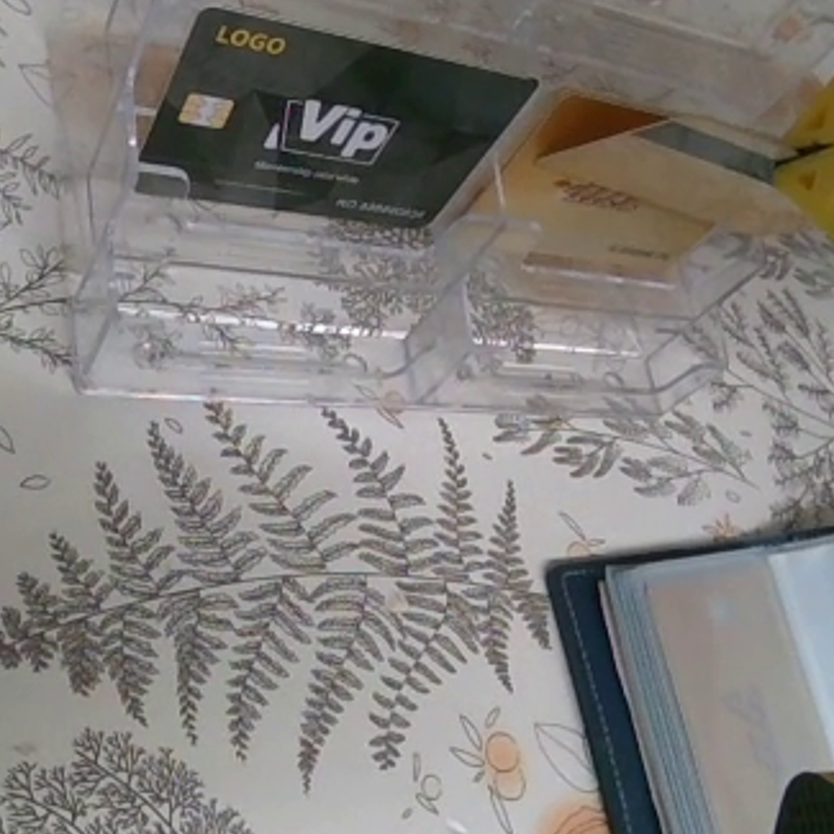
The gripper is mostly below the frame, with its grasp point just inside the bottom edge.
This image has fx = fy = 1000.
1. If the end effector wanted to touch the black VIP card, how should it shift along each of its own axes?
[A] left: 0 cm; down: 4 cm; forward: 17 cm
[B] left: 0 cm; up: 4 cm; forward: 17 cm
B
